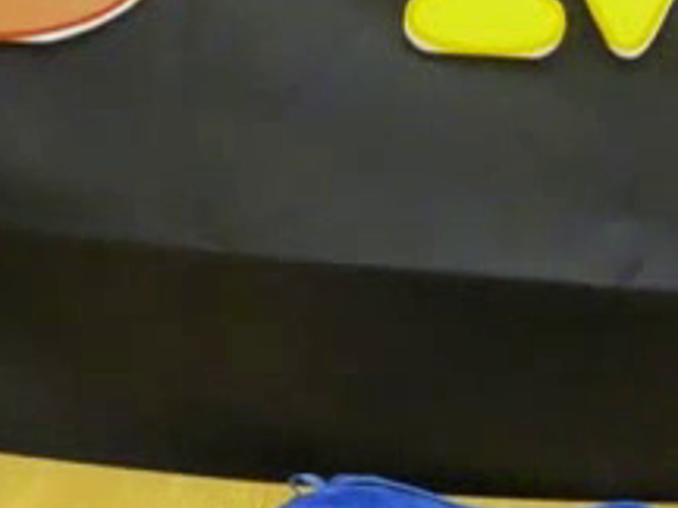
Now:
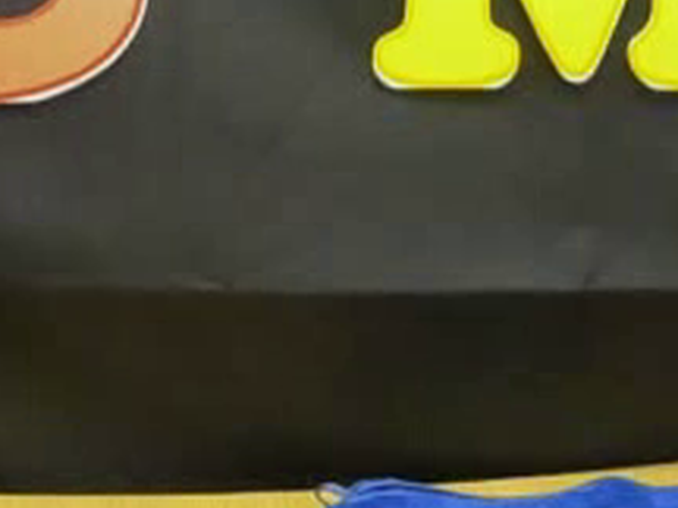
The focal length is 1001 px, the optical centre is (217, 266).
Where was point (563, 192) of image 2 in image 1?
[606, 178]
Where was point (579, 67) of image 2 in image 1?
[631, 41]
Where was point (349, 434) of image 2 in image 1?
[359, 429]
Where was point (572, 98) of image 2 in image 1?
[623, 75]
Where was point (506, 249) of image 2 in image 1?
[536, 232]
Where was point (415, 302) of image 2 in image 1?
[429, 283]
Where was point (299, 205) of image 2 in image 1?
[311, 167]
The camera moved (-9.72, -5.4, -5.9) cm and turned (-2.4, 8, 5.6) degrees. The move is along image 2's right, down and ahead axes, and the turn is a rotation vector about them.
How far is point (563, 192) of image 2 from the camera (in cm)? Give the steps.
Match in image 1: (606, 178)
Lens distortion: too large to triangulate
Depth ≈ 70.7 cm
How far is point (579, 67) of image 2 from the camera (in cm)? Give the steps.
Match in image 1: (631, 41)
Lens distortion: too large to triangulate
Depth ≈ 69.8 cm
